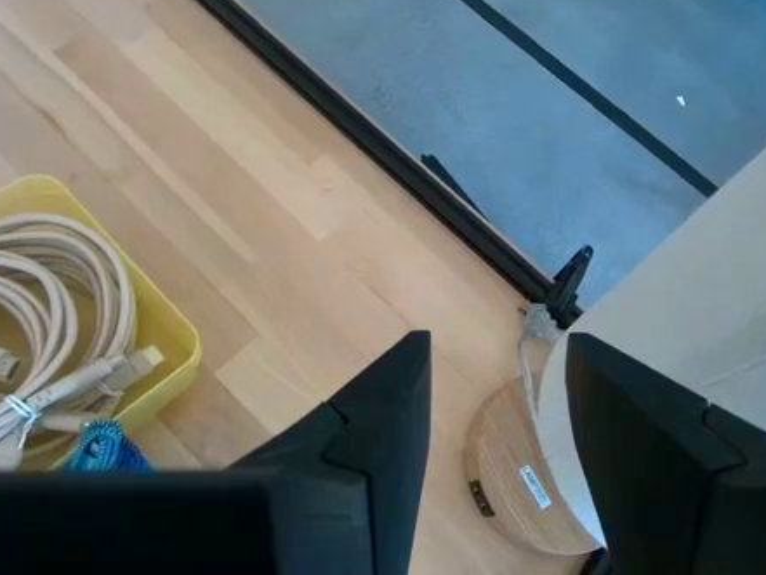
### To drag the yellow tray at pixel [39, 193] away from the centre of the photo, which way should it be pulled, left or right?
Left.

### If this photo were rotated 180 degrees, would the yellow tray at pixel [39, 193] end up right of centre?
Yes.

